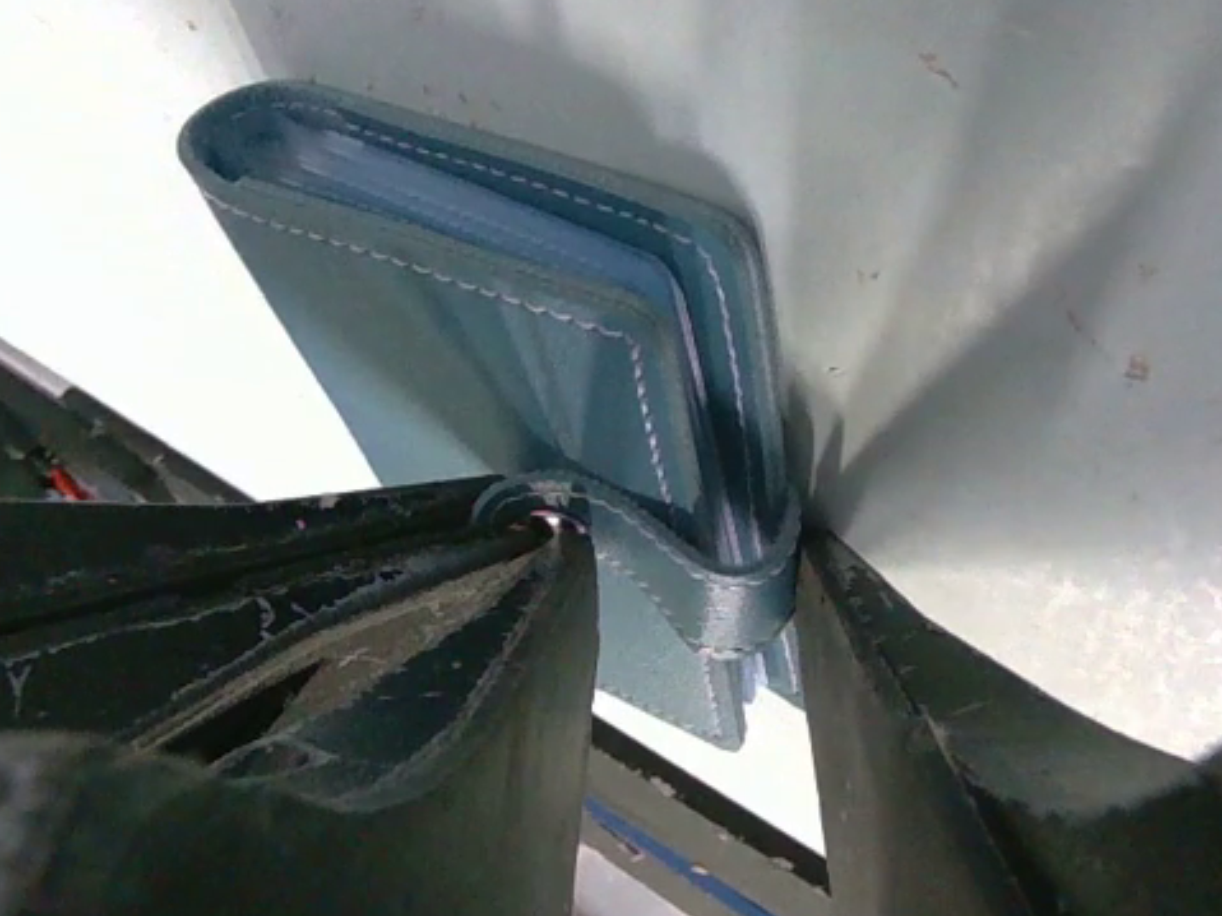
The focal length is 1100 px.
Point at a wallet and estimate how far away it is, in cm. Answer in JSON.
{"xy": [516, 297], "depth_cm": 10.7}
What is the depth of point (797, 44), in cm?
8.4
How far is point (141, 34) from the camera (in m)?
0.144
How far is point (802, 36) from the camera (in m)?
0.084
